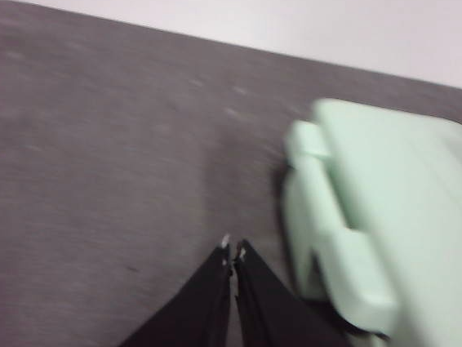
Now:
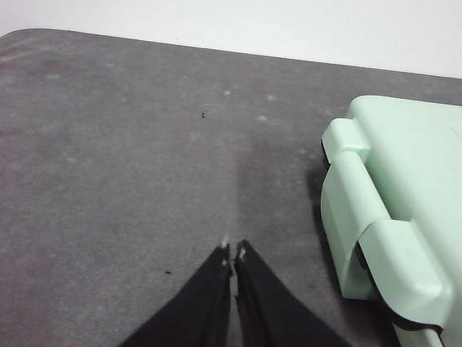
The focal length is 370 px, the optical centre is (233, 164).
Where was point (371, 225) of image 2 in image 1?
[328, 234]
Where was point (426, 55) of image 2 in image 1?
[389, 57]
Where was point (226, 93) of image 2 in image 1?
[195, 83]
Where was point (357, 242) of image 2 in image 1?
[314, 248]
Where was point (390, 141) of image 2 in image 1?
[350, 151]
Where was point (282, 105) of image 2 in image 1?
[251, 100]
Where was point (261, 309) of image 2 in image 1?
on the gripper
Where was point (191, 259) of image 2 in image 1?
[156, 255]
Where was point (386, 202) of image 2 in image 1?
[344, 208]
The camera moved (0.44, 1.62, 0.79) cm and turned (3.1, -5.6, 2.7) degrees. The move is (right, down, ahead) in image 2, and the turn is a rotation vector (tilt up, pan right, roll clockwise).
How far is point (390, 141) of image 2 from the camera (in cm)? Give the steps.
Same point in image 1: (350, 151)
Lens distortion: small
Corrected for the turn = (350, 151) rotated by (-3.1, 5.6, -2.7) degrees = (391, 164)
Disparity in y = 164 − 141 = 23 px
Pixels from centre = 164 − 164 = 0 px
Depth = (focal length × move down − pixels from centre × move ahead) / disparity = (370 × 1.62 − 0 × 0.79) / 23 = (599.4 − 0) / 23 = 599.4 / 23 = 26.1 cm
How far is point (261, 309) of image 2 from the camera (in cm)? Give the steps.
Same point in image 1: it moves with the camera, so can't triangulate
Depth by eye ≈ 7.9 cm
